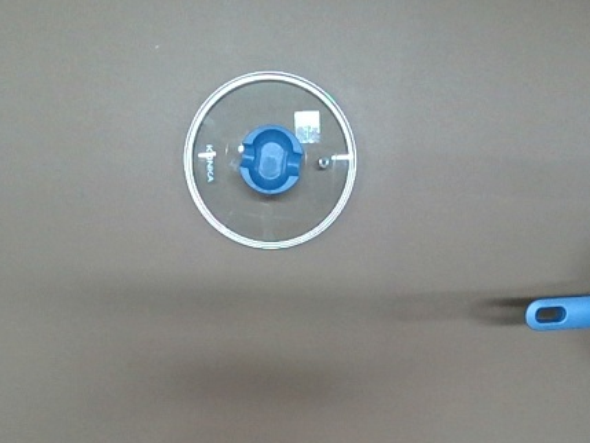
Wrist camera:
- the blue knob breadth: 5.3 centimetres
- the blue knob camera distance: 48.6 centimetres
